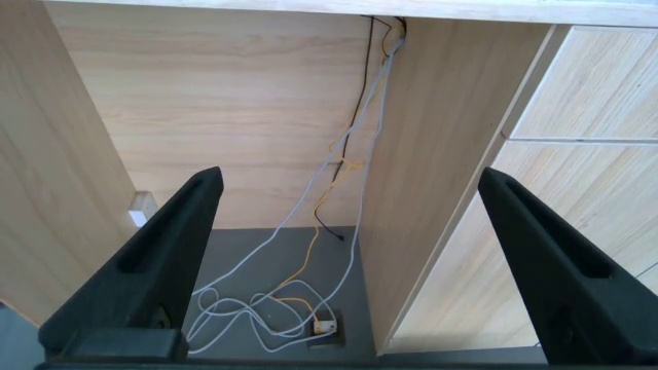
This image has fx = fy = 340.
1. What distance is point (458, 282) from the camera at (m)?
0.621 m
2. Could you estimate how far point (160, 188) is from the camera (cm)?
104.9 cm
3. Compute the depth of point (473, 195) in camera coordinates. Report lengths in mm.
460 mm
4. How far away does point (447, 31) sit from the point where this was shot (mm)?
518 mm
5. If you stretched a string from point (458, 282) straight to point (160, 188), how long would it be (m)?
0.874 m
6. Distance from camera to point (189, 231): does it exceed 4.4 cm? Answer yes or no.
yes
